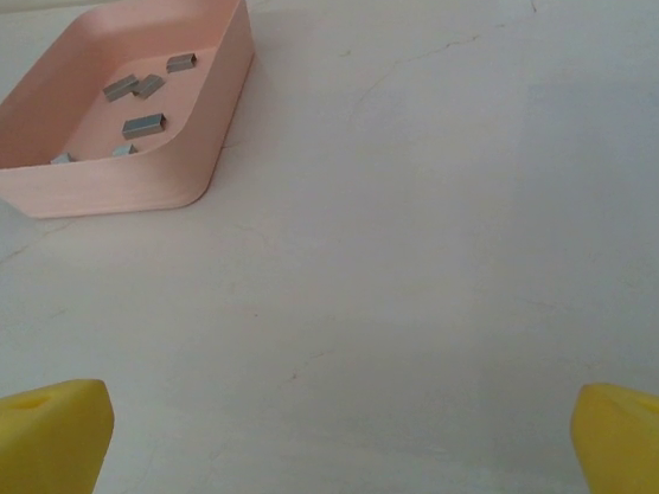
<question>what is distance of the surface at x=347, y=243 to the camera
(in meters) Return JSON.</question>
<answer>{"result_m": 0.211}</answer>
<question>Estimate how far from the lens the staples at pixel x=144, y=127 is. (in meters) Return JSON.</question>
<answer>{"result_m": 0.292}</answer>
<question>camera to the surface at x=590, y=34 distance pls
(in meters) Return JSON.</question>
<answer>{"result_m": 0.271}</answer>
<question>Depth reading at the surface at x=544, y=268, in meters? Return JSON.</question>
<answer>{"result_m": 0.183}</answer>
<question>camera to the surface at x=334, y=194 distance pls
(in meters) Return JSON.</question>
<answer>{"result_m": 0.231}</answer>
